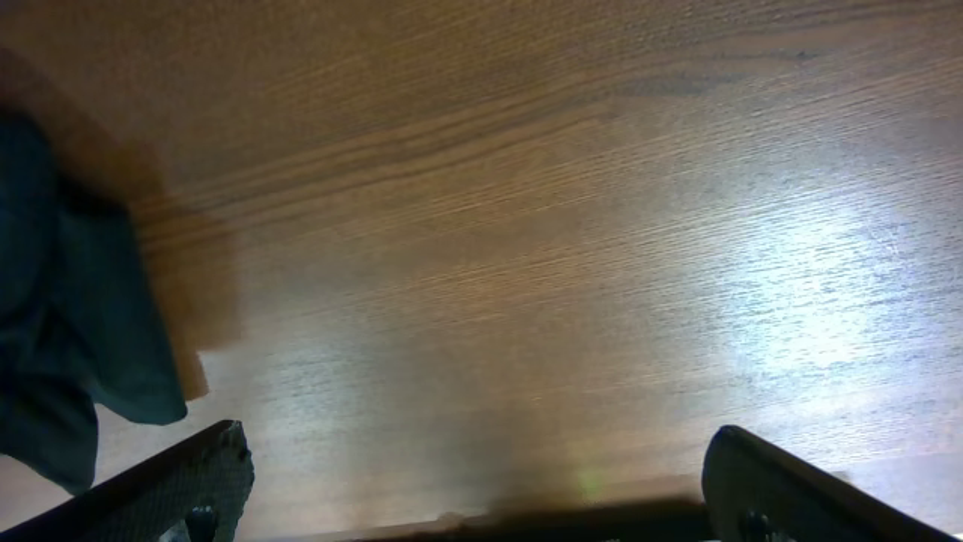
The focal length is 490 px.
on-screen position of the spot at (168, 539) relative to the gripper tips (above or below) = below
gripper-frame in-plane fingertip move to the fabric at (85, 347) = 272 mm to the left / 116 mm down
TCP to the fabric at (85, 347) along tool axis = 207 mm
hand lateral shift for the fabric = 272 mm to the left
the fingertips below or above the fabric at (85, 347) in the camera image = below
